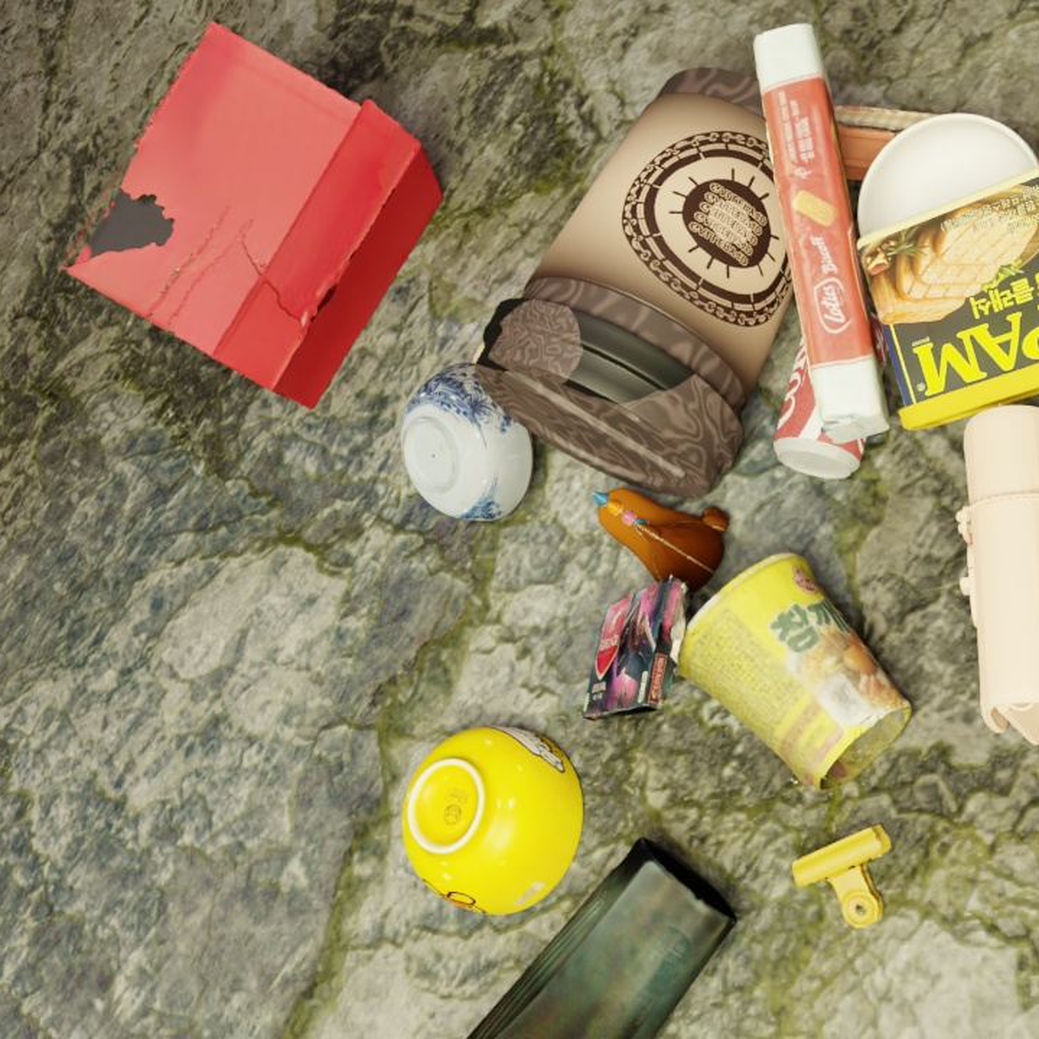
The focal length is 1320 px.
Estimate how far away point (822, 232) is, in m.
0.72
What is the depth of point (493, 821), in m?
0.79
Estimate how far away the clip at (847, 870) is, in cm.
71.4
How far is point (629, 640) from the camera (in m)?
0.77
